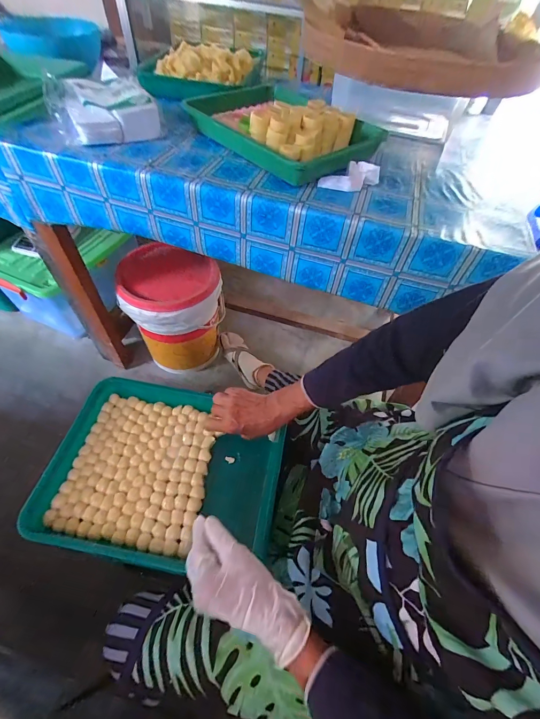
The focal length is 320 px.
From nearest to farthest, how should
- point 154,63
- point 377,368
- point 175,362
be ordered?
1. point 377,368
2. point 154,63
3. point 175,362

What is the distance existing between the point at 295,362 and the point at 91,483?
2.806ft

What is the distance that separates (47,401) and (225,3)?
163.8cm

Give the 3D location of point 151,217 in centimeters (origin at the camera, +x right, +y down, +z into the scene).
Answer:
(-22.8, -27.4, 61.0)

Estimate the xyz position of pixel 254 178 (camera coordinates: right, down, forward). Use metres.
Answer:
(-0.029, -0.327, 0.574)

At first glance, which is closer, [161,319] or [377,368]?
[377,368]

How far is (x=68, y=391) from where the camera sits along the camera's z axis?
106.6 centimetres

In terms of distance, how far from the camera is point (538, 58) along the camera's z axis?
1.799 feet

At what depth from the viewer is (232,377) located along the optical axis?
1210 millimetres

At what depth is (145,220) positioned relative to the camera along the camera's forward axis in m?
0.622

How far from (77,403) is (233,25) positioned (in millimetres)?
1705

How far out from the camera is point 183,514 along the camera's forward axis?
492mm

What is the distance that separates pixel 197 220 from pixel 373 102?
1.923 feet

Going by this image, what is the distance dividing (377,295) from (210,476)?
0.444 m

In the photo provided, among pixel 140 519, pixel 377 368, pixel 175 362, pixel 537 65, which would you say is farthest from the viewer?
pixel 175 362

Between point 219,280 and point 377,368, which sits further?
point 219,280

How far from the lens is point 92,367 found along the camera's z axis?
114.1cm

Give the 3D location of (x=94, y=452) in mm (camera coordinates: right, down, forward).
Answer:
(-296, 158, 537)

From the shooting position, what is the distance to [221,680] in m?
0.349

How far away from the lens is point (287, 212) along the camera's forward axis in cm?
52.7

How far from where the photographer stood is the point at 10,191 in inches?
25.95

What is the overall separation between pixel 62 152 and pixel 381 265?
1.967 feet

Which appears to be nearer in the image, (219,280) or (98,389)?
(98,389)
